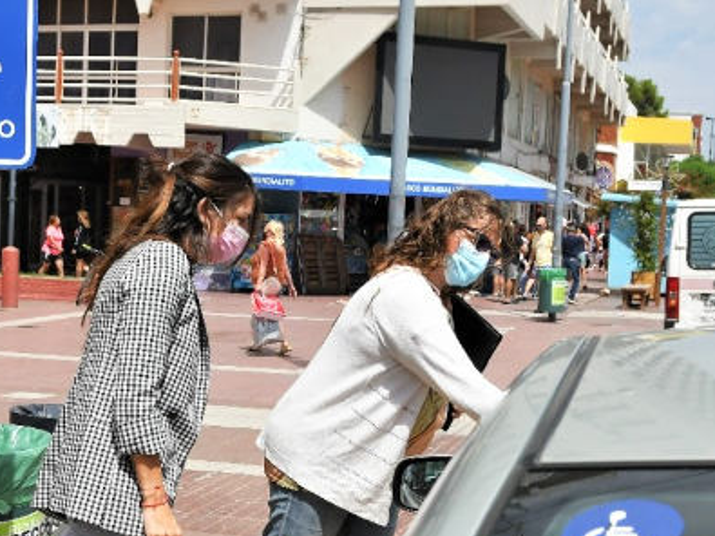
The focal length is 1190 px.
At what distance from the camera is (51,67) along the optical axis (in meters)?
27.4

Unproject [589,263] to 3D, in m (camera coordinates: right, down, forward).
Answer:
(7.58, -0.16, 39.99)

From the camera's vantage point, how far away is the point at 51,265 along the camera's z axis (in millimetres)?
27289

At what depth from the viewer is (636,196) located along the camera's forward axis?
28.7 metres

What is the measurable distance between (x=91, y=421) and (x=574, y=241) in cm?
2528

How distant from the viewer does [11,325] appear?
58.0 feet

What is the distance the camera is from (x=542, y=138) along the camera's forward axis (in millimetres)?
37980

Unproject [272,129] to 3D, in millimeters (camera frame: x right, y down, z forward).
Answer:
(-1881, -3065, 26225)

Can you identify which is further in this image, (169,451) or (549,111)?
(549,111)

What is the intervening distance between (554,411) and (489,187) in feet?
83.2

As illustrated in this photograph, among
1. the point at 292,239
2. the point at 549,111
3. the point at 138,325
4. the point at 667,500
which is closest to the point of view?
the point at 667,500

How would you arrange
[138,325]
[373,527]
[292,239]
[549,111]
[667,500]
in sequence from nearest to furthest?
[667,500], [138,325], [373,527], [292,239], [549,111]

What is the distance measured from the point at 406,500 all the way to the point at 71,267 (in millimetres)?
25808

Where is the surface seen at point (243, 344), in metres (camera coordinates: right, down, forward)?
(-1.55, 1.04, 16.07)

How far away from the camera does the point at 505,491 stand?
1.73 metres

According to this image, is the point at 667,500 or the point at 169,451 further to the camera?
the point at 169,451

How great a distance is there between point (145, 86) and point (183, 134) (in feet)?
6.21

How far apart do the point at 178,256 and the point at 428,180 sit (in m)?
23.9

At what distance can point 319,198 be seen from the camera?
88.2ft

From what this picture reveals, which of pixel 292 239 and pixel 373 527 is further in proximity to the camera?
pixel 292 239

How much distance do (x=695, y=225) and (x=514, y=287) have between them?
1277 centimetres

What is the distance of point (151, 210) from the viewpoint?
3.09 metres

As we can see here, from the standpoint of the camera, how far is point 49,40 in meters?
28.1
